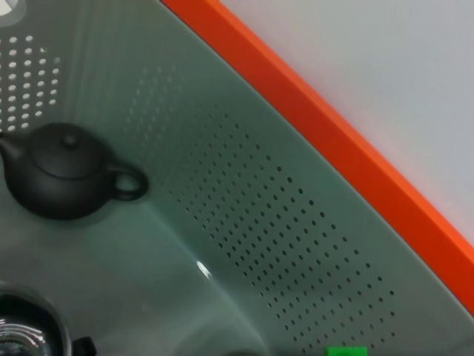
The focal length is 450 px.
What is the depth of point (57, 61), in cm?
32.7
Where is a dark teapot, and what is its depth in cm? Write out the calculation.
Position in the image: (61, 172)
Edges: (66, 124), (82, 216)
Size in pixels = √((82 − 66)² + (216 − 124)²) = 93 px
Physical size ≈ 7.2 cm
Distance from the camera = focal length × physical size / size in pixels = 450 × 7.2 / 93 = 34.8 cm
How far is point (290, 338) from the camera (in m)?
0.348
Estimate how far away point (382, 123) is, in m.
0.249
